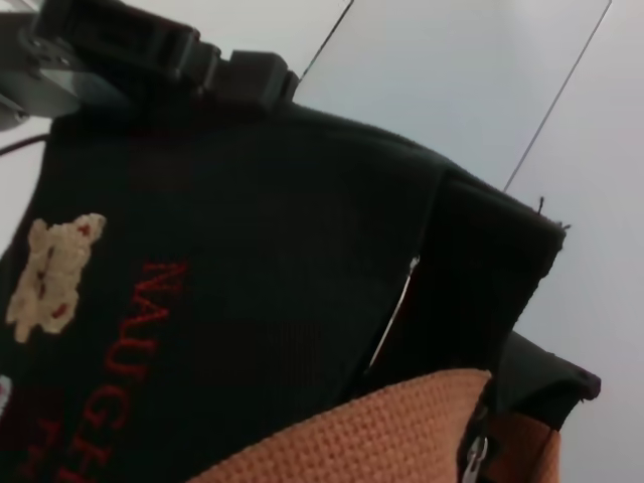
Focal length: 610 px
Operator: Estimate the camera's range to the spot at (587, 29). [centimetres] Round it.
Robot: ~69 centimetres.
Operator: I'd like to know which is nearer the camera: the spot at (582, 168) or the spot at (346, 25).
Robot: The spot at (582, 168).
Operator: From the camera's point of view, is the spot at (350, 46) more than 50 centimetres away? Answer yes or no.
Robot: Yes.
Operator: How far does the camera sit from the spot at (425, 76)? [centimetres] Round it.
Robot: ~77 centimetres.
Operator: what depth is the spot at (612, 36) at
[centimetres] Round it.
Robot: ~68 centimetres.
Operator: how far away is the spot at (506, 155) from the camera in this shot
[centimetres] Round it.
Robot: ~67 centimetres.
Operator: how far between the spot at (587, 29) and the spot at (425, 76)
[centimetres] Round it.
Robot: ~19 centimetres.
